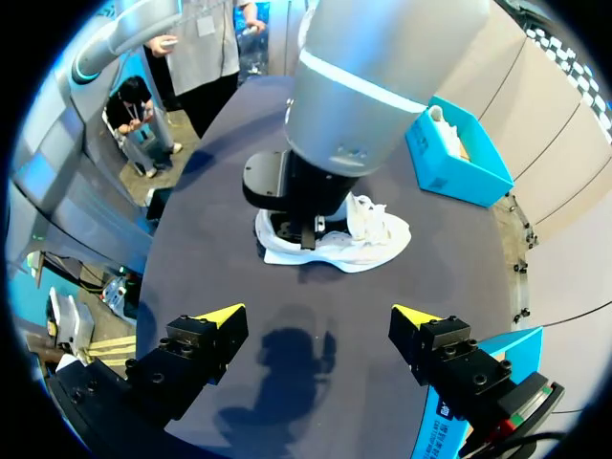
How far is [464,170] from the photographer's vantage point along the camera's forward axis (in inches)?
15.12

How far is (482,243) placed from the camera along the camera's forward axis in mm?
438

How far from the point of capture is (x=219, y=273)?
1.145 feet

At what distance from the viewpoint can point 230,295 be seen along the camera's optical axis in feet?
1.103

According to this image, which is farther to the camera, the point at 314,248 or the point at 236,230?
the point at 236,230

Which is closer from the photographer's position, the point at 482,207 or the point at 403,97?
the point at 403,97

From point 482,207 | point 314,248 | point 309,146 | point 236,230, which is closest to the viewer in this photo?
point 309,146

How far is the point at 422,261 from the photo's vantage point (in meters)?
0.400

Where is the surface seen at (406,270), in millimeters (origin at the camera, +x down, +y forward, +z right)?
(73, 389, 181)

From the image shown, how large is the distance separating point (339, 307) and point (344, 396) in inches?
6.99

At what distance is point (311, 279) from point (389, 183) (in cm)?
30.8

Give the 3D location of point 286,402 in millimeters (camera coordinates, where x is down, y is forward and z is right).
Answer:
(299, 266, -60)

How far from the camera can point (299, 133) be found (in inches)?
5.16

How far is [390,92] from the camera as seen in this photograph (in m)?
0.087

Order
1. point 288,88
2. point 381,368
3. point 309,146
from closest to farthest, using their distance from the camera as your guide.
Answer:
point 309,146 < point 381,368 < point 288,88

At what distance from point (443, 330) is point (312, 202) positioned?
6.80 inches

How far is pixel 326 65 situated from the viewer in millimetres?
85

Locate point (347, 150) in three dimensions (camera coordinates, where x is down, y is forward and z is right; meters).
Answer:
(-0.058, 0.129, 0.019)

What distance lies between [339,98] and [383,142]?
0.044 meters

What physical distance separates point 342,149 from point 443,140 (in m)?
0.405

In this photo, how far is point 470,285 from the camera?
38.6cm

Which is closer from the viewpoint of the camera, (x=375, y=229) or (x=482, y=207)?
(x=375, y=229)

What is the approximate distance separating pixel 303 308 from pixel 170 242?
324 millimetres
